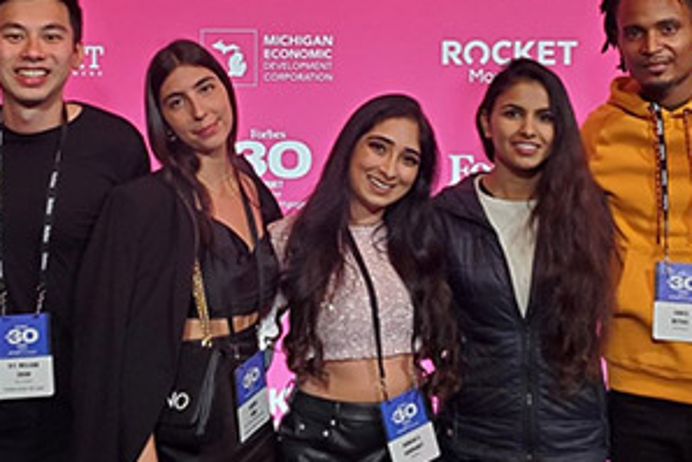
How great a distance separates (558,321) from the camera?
2840 mm

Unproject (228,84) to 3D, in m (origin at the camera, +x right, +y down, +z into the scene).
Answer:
(-0.30, -0.37, 2.97)

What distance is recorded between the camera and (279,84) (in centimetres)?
321

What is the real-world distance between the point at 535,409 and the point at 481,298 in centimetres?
31

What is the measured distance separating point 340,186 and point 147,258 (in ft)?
1.68

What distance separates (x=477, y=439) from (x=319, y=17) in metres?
1.22

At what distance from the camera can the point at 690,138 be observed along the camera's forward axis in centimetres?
294

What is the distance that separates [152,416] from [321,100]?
3.26 feet

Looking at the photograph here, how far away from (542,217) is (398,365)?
0.52 m

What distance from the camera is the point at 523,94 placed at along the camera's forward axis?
9.57ft

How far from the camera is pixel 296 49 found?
10.5ft

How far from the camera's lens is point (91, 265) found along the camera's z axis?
283 centimetres

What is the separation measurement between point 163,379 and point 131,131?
660mm

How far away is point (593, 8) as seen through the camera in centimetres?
322

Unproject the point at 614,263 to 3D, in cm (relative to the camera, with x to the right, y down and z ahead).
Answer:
(68, 8, 294)

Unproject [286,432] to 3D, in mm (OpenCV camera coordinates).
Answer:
(-148, 505, 2885)

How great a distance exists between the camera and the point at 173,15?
3198 mm

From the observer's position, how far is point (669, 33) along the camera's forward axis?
2.99 metres
